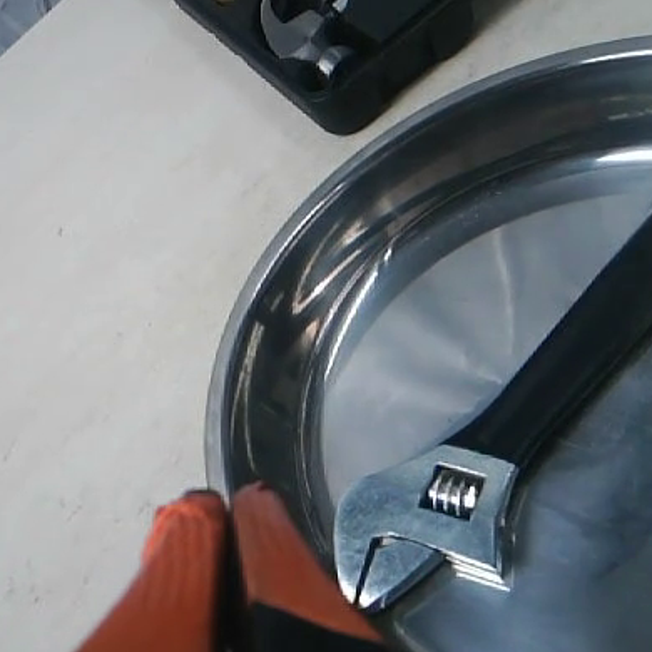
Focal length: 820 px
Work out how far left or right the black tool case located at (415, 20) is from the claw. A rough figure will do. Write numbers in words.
right eight centimetres
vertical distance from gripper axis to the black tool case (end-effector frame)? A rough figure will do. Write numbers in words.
up seven centimetres
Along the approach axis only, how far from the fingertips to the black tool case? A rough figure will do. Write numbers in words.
twenty-eight centimetres
